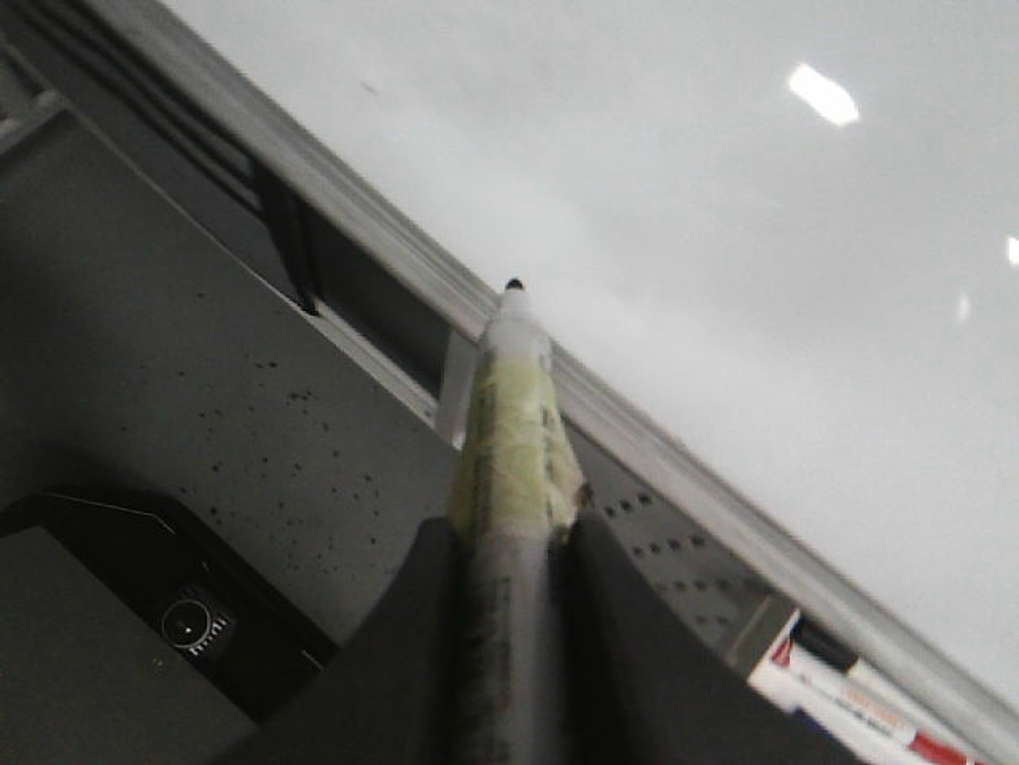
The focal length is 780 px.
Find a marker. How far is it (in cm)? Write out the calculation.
Location: (518, 486)
Opposite edges: (450, 519), (568, 527)
Size in the image = √((568 - 450)² + (527 - 519)²) = 118 px
Actual size ≈ 1.8 cm
Distance from the camera = focal length · actual size / size in the image = 780 · 1.8 / 118 = 11.9 cm
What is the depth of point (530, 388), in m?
0.14
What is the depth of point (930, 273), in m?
0.20
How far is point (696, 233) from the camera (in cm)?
22.4
